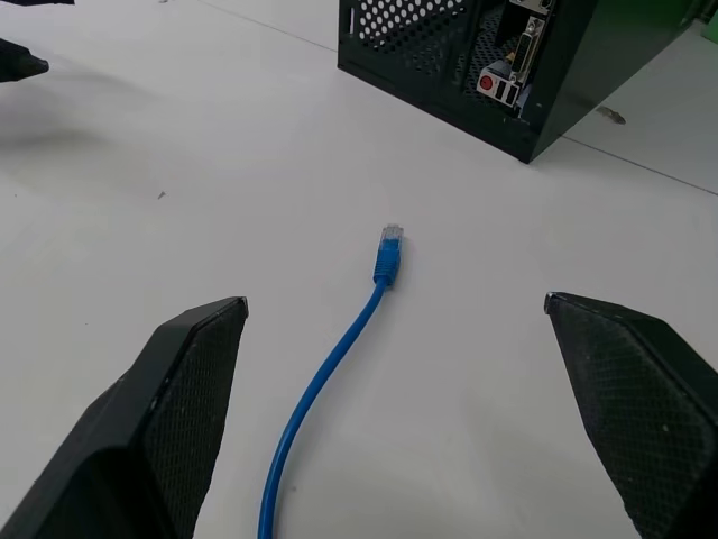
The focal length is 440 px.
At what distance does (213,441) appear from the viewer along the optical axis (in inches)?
3.16

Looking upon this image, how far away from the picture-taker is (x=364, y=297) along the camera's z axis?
0.659ft

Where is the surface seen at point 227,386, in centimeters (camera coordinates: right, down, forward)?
(-2.6, 2.4, 9.0)

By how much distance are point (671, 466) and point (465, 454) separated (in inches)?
3.63

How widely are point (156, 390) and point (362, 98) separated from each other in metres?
0.323

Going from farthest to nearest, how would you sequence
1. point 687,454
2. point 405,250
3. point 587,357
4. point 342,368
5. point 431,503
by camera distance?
point 405,250 > point 342,368 > point 431,503 > point 587,357 > point 687,454

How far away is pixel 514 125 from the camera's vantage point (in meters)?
0.293

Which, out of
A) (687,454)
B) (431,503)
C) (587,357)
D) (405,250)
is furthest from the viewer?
(405,250)

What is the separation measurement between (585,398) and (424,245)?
0.485 feet

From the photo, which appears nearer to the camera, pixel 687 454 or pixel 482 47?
pixel 687 454

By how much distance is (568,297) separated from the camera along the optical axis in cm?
9.6

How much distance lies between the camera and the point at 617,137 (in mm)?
325

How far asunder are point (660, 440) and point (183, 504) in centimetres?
7.2

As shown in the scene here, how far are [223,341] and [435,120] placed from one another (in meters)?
0.287

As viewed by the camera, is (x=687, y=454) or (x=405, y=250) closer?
(x=687, y=454)

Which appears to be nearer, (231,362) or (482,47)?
(231,362)

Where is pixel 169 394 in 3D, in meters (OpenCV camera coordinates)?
(-0.027, 0.018, 0.063)

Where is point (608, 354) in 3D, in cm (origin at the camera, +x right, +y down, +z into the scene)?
(4.5, 1.5, 7.9)

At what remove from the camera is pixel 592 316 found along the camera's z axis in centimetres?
8.4

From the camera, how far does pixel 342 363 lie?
0.575ft

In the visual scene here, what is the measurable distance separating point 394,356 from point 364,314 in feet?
0.068

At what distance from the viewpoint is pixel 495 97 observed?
293 millimetres

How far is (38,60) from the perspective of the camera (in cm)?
25.9
